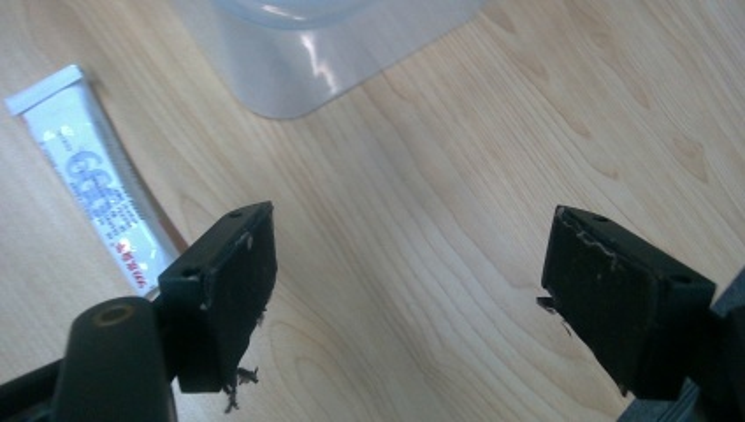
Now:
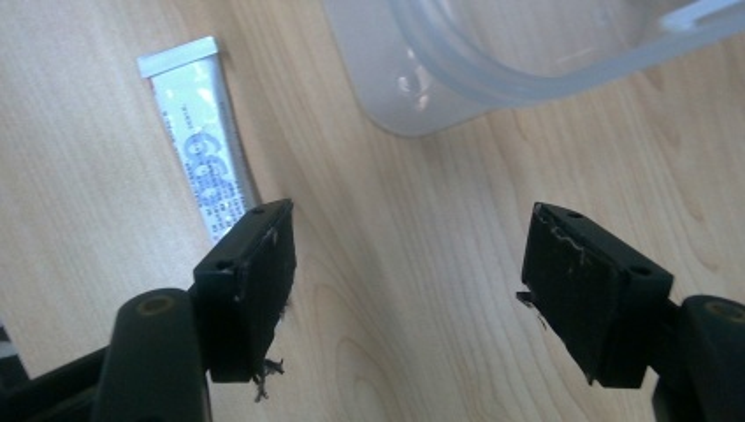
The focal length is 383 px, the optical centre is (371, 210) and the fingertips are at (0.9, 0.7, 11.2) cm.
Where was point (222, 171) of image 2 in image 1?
[106, 181]
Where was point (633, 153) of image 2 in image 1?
[508, 91]
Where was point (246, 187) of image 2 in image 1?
[139, 193]
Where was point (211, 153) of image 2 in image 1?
[94, 168]
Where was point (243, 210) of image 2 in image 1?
[136, 212]
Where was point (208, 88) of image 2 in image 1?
[80, 111]
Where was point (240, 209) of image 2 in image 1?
[131, 211]
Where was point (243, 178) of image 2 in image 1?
[133, 186]
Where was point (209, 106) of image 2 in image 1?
[85, 126]
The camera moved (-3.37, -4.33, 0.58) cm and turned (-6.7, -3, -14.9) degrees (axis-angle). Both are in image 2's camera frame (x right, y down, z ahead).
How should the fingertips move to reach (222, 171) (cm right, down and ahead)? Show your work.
Match in image 1: (106, 181)
Lens distortion: small
Corrected for the turn = (106, 181) rotated by (6.7, 3, 14.9) degrees = (150, 73)
Shift in y = 73 - 171 = -98 px
Pixels from centre = 73 - 210 = -137 px
Depth = (focal length * move down - pixels from centre * move ahead) / shift = (383 * (-4.33) - (-137) * 0.58) / (-98) = (-1658.39 - (-79.46)) / (-98) = -1578.93 / (-98) = 16.1 cm
Right of the camera = (x - centre x) * depth / focal length = (222 - 371) * 16.1 / 383 = -6.3 cm
Down from the camera = (y - centre y) * depth / focal length = (171 - 210) * 16.1 / 383 = -1.6 cm
From the fingertips = (right, down, depth) - fingertips = (-6.3, -1.6, 16.1) - (0.9, 0.7, 11.2) = (-7.2, -2.3, 4.9) cm
If I closed now, would that point be between the fingertips? no
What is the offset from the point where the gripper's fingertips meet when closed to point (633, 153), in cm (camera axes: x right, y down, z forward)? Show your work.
Match in image 1: (508, 91)
Lens distortion: small
Corrected for the turn = (508, 91) rotated by (6.7, 3, 14.9) degrees = (571, 82)
Shift in y = 82 - 153 = -71 px
Pixels from centre = 82 - 210 = -128 px
Depth = (focal length * move down - pixels from centre * move ahead) / shift = (383 * (-4.33) - (-128) * 0.58) / (-71) = (-1658.39 - (-74.24)) / (-71) = -1584.15 / (-71) = 22.3 cm
Right of the camera = (x - centre x) * depth / focal length = (633 - 371) * 22.3 / 383 = 15.3 cm
Down from the camera = (y - centre y) * depth / focal length = (153 - 210) * 22.3 / 383 = -3.3 cm
From the fingertips = (right, down, depth) - fingertips = (15.3, -3.3, 22.3) - (0.9, 0.7, 11.2) = (14.4, -4.0, 11.1) cm
If I closed now, would that point be between the fingertips? no
